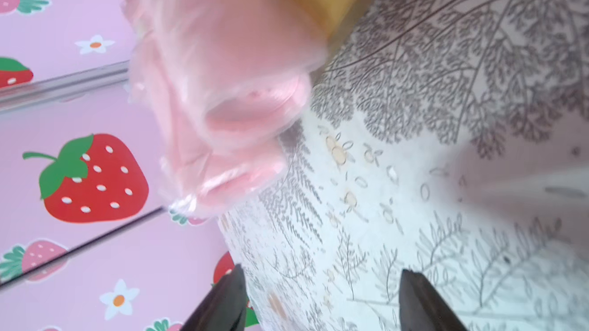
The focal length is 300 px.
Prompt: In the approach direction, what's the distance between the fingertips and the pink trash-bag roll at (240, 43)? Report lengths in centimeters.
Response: Something like 4.3 cm.

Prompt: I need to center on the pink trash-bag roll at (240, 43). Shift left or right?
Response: That's left.

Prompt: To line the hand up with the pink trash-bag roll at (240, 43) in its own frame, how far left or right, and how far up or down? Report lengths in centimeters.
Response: It's 2.9 cm to the left and 6.4 cm up.

